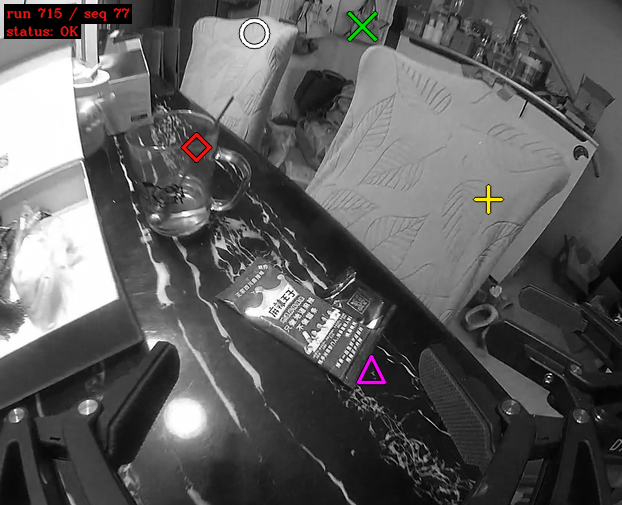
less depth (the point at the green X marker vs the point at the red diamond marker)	point at the red diamond marker
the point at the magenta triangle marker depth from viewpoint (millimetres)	225
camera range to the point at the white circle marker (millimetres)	571
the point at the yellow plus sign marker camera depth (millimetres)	420
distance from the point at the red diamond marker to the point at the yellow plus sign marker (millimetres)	439
